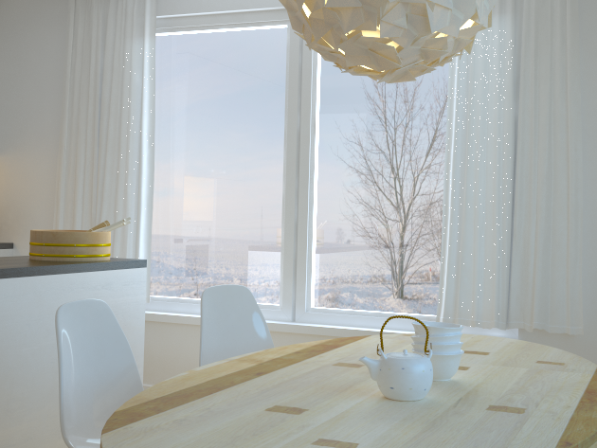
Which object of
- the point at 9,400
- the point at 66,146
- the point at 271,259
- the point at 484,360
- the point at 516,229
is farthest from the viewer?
the point at 66,146

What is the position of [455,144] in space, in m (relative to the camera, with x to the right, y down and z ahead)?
(0.86, -0.44, 4.57)

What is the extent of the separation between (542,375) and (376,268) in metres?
2.45

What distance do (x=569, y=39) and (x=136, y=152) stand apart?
2770mm

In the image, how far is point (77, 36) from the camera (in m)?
5.65

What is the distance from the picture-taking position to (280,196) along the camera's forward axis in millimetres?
5195

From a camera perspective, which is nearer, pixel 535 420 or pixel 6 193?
pixel 535 420

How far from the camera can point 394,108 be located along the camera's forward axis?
16.0 ft

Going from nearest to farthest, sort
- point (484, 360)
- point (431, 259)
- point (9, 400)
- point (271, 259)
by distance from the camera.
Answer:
point (484, 360) < point (9, 400) < point (431, 259) < point (271, 259)

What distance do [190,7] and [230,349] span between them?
2.75 m

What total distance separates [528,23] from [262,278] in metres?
2.20

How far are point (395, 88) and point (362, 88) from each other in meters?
0.21

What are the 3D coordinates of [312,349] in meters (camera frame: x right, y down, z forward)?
(0.05, 0.43, 2.91)

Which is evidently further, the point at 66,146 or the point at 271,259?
the point at 66,146

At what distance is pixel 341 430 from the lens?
182 cm

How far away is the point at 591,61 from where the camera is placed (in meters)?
4.35

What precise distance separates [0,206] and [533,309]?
3743 mm

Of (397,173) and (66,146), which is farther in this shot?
(66,146)

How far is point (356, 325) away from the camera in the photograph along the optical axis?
4952 millimetres

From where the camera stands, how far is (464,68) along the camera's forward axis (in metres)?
4.60

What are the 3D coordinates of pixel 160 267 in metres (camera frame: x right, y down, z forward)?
(-0.90, 0.28, 5.55)

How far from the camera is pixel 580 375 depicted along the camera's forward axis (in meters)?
2.52

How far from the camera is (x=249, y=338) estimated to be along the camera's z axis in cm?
347
